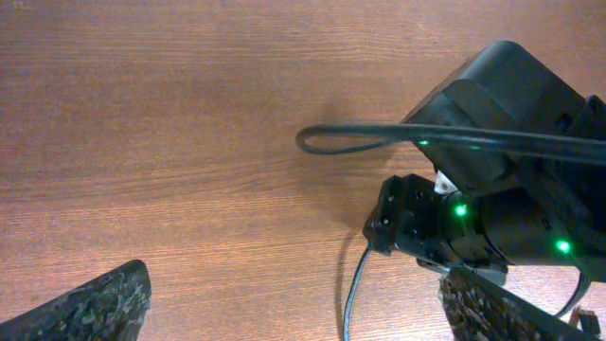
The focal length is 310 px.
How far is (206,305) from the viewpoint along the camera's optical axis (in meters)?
0.308

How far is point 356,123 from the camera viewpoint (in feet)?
1.264

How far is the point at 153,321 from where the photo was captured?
29.9 cm

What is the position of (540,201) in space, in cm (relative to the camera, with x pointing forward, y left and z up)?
(14.5, -11.3, -1.4)

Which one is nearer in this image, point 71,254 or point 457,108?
point 457,108

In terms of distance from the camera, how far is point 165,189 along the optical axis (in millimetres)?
336

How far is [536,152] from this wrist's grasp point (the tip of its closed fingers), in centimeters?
11.1

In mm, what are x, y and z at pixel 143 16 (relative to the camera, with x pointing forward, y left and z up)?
(398, 209, 202)

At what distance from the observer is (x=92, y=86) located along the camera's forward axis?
0.362m

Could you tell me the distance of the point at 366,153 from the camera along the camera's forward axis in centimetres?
37.5

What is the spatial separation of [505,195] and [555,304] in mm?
282

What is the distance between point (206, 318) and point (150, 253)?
8.9 cm

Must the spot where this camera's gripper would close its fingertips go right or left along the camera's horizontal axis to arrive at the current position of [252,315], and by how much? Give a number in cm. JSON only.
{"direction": "left", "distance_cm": 5.1}

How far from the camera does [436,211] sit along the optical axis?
23.9 cm

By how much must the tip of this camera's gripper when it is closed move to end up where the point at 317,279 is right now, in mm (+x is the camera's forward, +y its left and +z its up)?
(232, -16, -82)

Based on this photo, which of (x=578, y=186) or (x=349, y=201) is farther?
(x=349, y=201)

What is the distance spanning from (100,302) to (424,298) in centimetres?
33.6

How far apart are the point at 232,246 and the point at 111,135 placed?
0.188m

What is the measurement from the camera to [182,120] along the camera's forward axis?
361 mm

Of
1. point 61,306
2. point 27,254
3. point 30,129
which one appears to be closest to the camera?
point 61,306

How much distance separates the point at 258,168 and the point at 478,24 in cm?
39.7

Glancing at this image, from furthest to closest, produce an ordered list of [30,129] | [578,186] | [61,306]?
[30,129] → [578,186] → [61,306]

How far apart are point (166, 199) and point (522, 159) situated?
1.044 feet

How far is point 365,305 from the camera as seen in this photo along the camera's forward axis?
325mm

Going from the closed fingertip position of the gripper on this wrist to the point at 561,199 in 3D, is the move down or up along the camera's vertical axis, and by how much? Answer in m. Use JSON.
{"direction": "up", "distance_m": 0.021}

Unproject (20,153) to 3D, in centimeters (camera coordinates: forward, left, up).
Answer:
(33.0, 30.7, 1.9)

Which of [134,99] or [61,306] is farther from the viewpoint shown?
[134,99]
